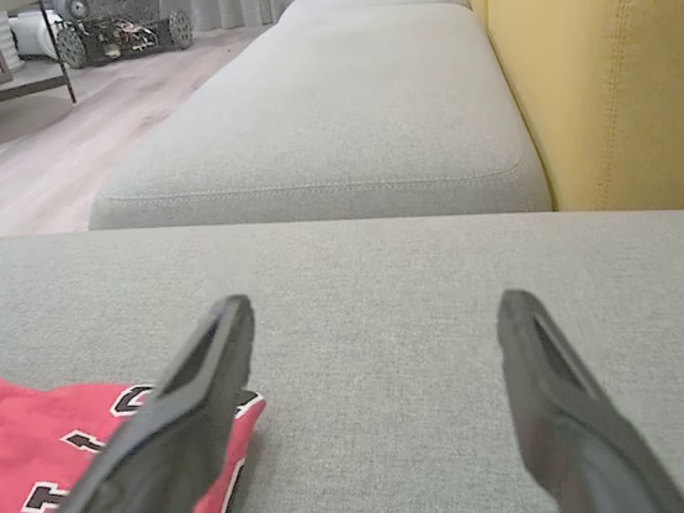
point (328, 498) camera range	27.0 centimetres.
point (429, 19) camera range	135.5 centimetres.
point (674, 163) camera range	57.4 centimetres.
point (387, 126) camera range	75.9 centimetres.
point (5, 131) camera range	235.8 centimetres.
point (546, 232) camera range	45.9 centimetres.
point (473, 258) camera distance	43.1 centimetres.
